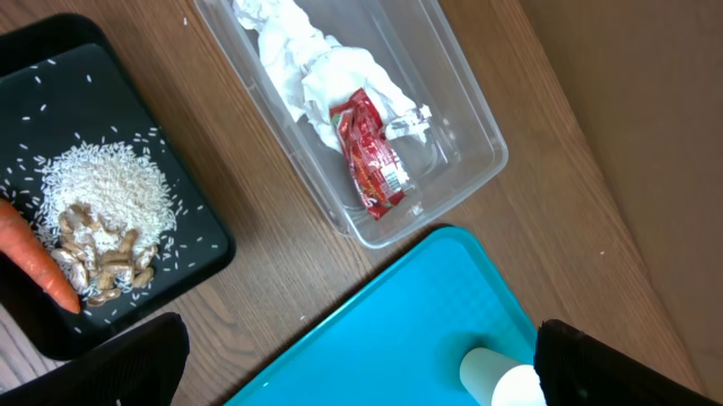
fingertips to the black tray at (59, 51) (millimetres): 426
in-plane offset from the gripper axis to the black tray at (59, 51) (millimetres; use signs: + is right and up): [-292, 51]
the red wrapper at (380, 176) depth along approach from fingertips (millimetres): 299
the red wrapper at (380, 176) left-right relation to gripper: right
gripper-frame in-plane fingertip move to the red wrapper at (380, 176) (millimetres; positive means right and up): [18, -76]
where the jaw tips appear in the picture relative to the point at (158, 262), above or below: below
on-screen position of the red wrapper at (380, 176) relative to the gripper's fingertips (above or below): above
